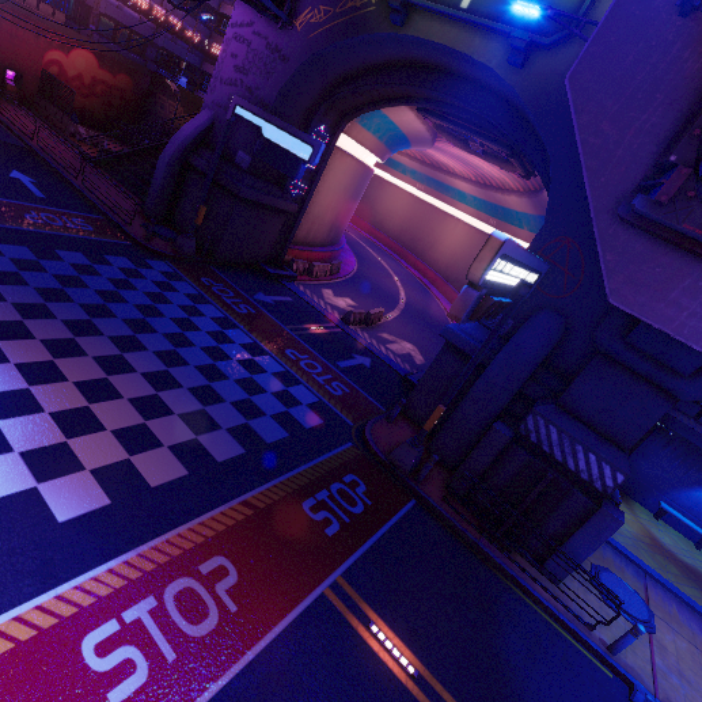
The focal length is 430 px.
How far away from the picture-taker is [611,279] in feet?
31.7

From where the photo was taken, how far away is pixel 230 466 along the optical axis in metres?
10.4

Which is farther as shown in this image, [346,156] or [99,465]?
[346,156]

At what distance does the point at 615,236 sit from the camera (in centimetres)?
959

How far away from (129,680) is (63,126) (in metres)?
35.1

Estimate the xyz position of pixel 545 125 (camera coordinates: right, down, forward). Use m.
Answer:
(6.20, -7.24, 14.63)

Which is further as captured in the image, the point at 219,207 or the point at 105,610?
the point at 219,207

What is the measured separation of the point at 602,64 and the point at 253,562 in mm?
12439

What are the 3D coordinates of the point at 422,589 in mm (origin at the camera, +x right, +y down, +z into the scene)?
(1647, 5596, 10139)

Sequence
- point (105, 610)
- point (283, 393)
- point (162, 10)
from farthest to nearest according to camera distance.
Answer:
point (162, 10)
point (283, 393)
point (105, 610)

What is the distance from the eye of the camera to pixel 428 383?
16772 millimetres

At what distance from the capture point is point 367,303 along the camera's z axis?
99.6 feet

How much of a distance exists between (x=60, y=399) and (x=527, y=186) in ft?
109

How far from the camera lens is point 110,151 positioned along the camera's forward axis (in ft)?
90.3

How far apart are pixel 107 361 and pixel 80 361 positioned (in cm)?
68

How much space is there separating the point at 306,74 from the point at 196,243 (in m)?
9.59

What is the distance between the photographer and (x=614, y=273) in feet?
31.6

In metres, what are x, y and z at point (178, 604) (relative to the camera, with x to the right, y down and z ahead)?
(-2.92, 4.28, 7.04)

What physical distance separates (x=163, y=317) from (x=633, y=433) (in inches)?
587

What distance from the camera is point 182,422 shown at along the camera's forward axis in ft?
35.6

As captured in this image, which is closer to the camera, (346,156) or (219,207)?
(219,207)

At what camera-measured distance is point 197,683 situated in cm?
624

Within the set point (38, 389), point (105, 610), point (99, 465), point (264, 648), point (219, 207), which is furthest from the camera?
point (219, 207)
